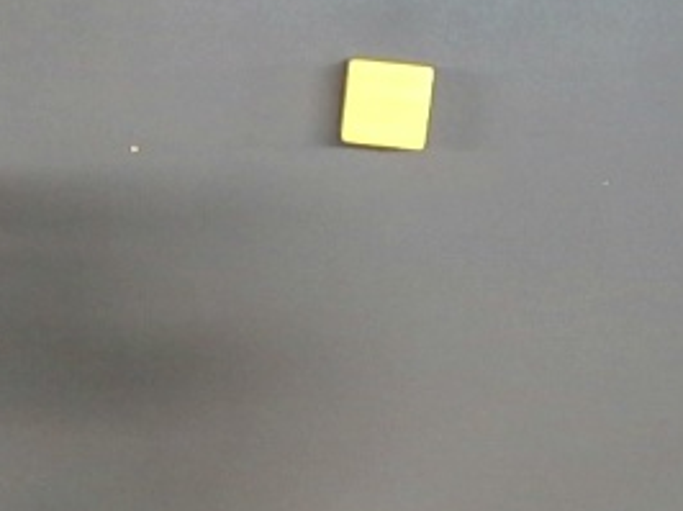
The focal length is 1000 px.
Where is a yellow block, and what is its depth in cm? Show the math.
Pixel: (389, 103)
Endpoints: (339, 101), (433, 109)
Apparent size = √((433 − 339)² + (109 − 101)²) = 94 px
Physical size ≈ 5.6 cm
Distance = focal length × physical size ÷ apparent size = 1000 × 5.6 ÷ 94 = 59.6 cm
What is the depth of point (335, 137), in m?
0.633
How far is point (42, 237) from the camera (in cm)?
65.2
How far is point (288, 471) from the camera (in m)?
0.682
